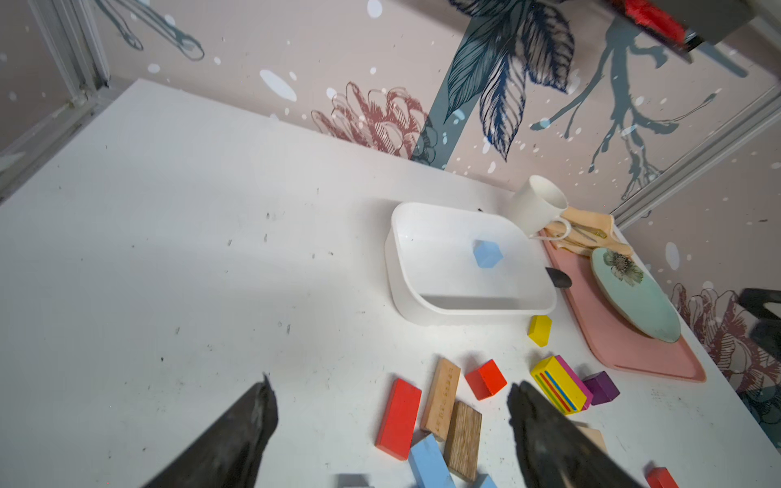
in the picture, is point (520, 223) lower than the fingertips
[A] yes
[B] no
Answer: B
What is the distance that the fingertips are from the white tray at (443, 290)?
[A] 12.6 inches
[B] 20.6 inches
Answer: A
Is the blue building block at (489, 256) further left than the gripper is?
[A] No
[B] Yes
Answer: A
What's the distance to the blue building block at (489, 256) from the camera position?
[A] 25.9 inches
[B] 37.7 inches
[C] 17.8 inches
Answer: C
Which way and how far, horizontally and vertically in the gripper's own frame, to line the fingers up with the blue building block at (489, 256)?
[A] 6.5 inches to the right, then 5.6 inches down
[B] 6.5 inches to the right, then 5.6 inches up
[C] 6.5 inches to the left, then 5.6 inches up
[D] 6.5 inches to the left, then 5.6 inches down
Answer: A
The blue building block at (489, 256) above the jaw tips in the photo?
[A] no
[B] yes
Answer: B
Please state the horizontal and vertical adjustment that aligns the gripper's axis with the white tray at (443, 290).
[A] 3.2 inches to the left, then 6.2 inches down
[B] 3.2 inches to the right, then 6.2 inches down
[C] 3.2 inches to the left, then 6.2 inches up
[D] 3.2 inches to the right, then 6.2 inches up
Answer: B
